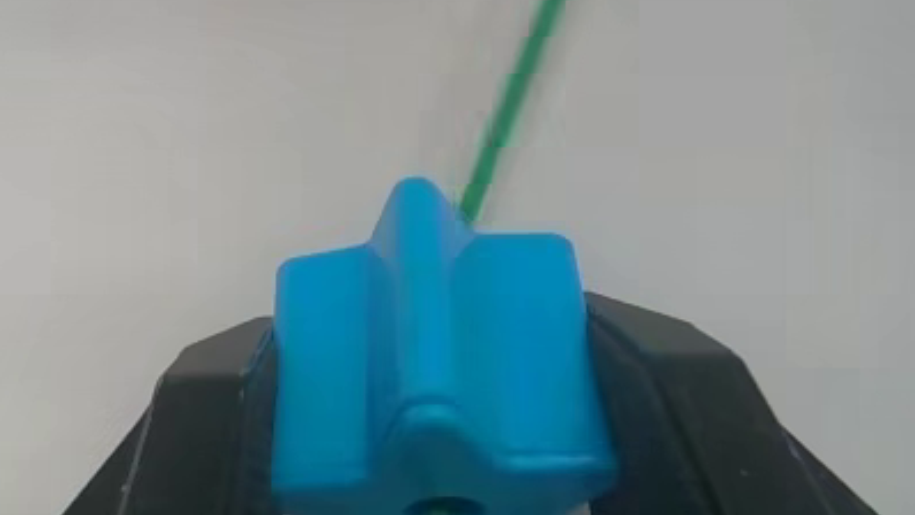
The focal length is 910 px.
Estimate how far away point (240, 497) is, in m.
0.067
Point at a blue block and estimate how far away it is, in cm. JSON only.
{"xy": [433, 339], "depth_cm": 7.7}
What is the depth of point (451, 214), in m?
0.092
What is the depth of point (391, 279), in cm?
8.3
